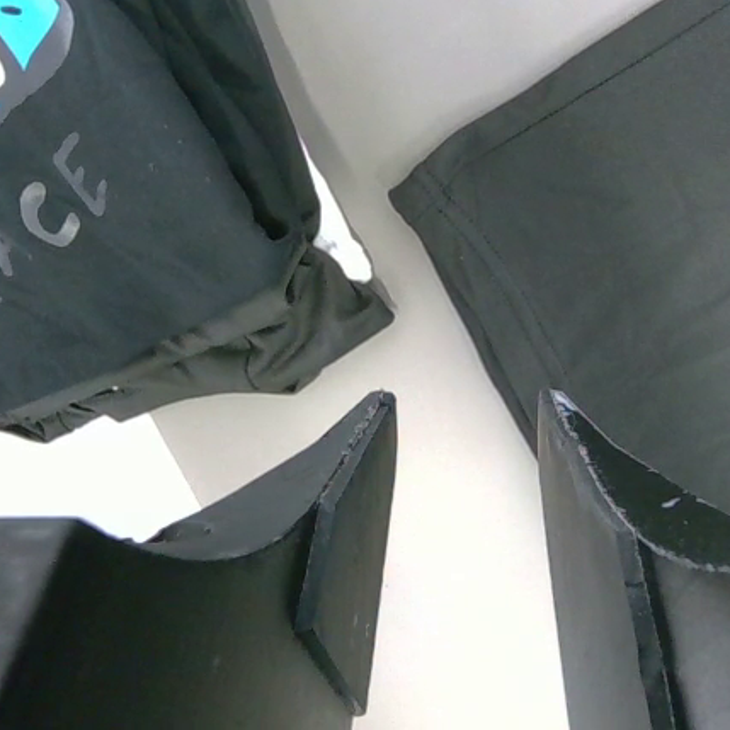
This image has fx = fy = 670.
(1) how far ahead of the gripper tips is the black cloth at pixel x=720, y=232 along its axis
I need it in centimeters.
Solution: 9.6cm
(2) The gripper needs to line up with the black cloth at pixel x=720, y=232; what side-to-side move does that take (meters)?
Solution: right: 0.091m
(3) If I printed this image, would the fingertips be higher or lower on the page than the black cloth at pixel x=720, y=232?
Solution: lower
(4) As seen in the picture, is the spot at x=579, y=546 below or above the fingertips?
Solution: below
